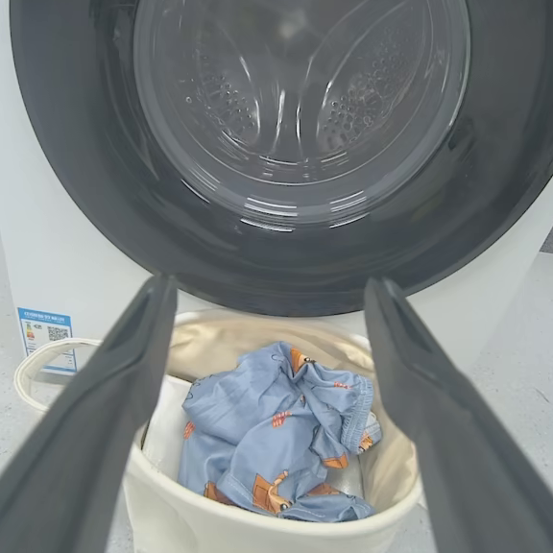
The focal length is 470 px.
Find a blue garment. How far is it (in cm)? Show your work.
Pixel: (281, 424)
Endpoints: (190, 421), (379, 440)
Apparent size = √((379 - 190)² + (440 - 421)²) = 190 px
True size ≈ 19.7 cm
Depth = focal length · true size / apparent size = 470 · 19.7 / 190 = 48.7 cm
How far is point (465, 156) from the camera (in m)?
0.443
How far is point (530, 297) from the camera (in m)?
1.087
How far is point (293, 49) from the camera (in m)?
0.447
